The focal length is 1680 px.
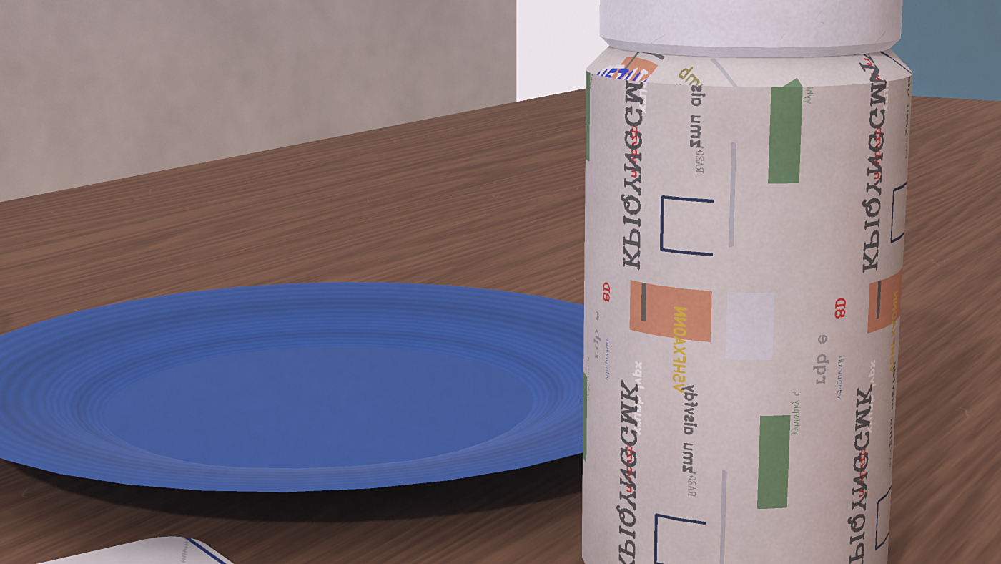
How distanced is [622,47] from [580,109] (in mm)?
870

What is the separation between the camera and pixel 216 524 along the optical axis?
39.8 centimetres

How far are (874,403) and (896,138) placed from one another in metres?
0.052

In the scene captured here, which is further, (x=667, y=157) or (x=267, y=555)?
(x=267, y=555)

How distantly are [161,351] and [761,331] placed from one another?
25.0 cm

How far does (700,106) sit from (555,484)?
142mm

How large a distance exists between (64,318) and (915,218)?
0.417m

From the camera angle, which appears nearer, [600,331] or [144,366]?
[600,331]

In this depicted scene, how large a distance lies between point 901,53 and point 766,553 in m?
5.034

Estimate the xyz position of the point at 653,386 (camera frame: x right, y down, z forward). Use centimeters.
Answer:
(3.0, 2.0, 32.8)

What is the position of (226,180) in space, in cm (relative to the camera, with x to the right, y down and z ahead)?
(-14.5, -5.4, 89.2)

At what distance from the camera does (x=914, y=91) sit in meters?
5.121

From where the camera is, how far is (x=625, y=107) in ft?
1.058

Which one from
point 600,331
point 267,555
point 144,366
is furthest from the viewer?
point 144,366

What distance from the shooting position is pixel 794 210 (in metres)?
0.314

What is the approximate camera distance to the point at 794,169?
312mm

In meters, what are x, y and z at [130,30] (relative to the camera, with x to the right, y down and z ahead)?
(-0.232, -0.158, 1.055)

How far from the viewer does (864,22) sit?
31.5 centimetres

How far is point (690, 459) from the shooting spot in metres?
0.327

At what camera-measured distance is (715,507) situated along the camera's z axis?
1.075 feet

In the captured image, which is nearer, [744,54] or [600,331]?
[744,54]

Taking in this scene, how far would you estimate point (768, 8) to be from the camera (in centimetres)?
30.8

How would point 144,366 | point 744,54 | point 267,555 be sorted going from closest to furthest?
point 744,54 → point 267,555 → point 144,366
